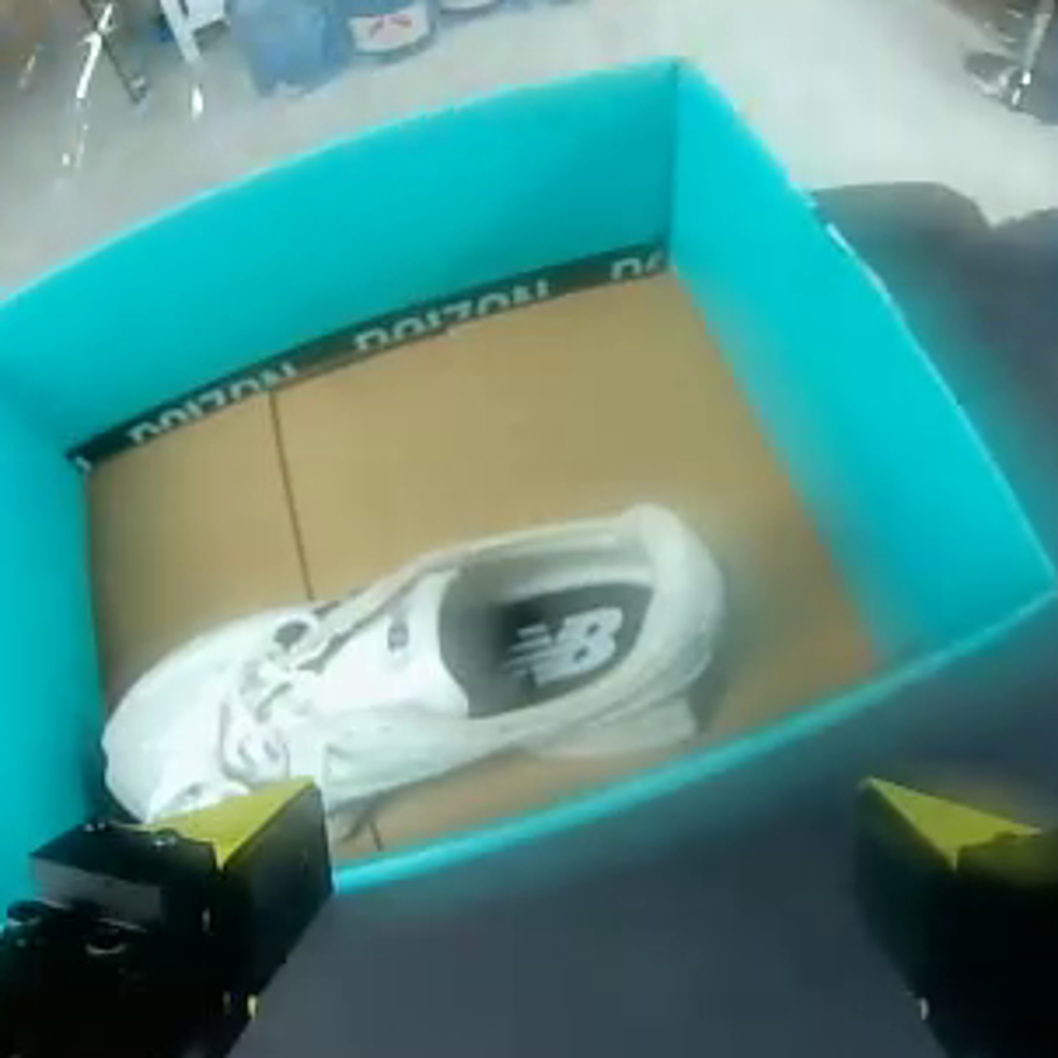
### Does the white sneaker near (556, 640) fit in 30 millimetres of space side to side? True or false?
false

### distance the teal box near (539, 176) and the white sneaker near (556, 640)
about 224 millimetres

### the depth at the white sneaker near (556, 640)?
about 295 millimetres

